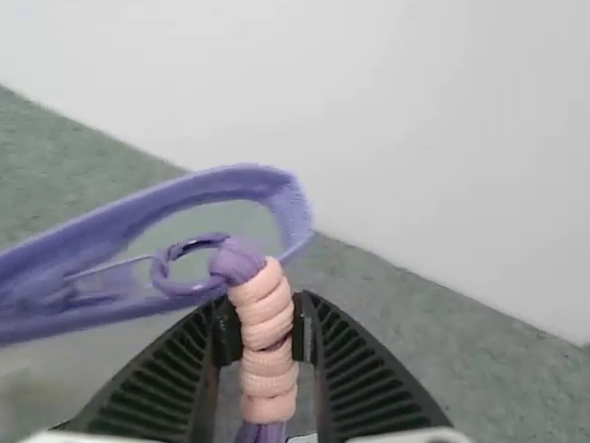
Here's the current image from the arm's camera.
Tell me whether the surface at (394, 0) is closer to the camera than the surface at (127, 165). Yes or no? Yes
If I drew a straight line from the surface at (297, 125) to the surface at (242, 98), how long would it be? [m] 0.06 metres
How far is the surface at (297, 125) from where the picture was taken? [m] 0.45 metres
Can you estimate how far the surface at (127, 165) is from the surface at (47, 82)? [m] 0.12 metres
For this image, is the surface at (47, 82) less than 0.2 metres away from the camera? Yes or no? No
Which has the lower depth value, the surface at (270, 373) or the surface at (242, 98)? The surface at (270, 373)
